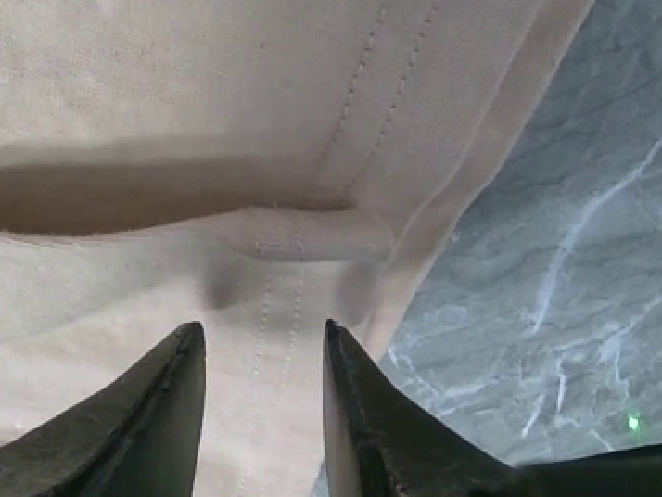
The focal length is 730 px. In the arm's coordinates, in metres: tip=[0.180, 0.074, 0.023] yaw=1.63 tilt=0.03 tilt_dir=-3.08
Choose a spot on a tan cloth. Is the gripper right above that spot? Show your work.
Tan cloth: pixel (47, 88)
Spot straight below the gripper: (262, 305)
Gap right in the image ≈ -0.034 m
Gap up in the image ≈ 0.052 m
Image right, in the arm's axes = (cos(yaw), sin(yaw)) = (cos(1.63), sin(1.63)) = (-0.059, 0.998)
Image up, in the arm's axes = (-sin(yaw), cos(yaw)) = (-0.998, -0.059)
Move = gap right × image right + gap up × image up = -0.034 × (-0.059, 0.998) + 0.052 × (-0.998, -0.059) = (-0.050, -0.037) m
Target = tip + move = (0.180, 0.074) + (-0.050, -0.037) = (0.130, 0.037) m
Distance to move = √((-0.050)² + (-0.037)²) = 0.062 m
Lined up (within 0.02 m)? 0.062 ≥ 0.02, so no
